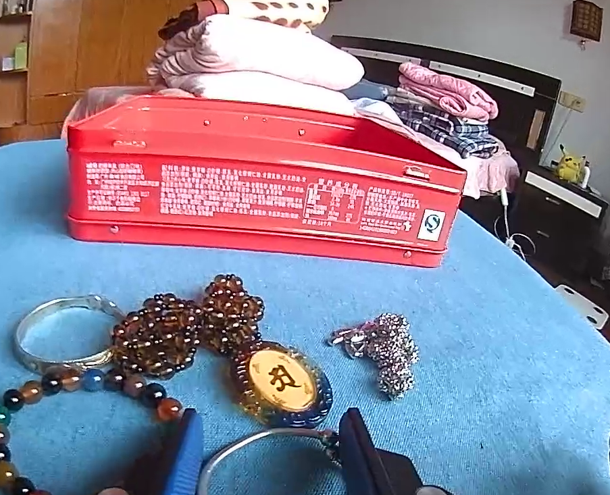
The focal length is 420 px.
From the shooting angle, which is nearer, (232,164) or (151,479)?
(151,479)

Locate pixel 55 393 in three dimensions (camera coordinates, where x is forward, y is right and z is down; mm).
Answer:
(115, -84, 47)

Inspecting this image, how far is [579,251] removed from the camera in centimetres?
179.8

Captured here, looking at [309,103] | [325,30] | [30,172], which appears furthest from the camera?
[325,30]

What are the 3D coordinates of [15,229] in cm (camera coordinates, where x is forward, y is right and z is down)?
(22.2, -18.6, -1.9)

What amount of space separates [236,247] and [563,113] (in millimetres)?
2561

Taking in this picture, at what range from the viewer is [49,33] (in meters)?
2.478

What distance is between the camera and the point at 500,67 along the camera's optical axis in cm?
226.7

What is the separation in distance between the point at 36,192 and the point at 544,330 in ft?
1.262

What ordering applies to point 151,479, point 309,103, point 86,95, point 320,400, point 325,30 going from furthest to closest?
point 325,30 > point 86,95 > point 309,103 > point 320,400 > point 151,479

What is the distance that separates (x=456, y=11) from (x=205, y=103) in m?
2.783

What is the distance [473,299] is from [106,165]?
0.744ft

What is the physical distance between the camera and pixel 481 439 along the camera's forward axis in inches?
5.28

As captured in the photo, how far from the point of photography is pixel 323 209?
24.0 centimetres

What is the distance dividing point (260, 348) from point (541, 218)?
2.205 metres

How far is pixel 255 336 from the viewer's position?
15.9 cm

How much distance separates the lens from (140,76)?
3153 millimetres

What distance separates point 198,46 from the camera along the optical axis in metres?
1.120

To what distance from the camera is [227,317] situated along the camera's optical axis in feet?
0.525

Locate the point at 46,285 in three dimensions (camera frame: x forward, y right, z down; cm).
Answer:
(17.3, -12.5, 1.5)

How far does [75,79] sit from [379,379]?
3527 millimetres

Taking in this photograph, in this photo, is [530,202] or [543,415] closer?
[543,415]

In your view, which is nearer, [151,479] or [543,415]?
[151,479]
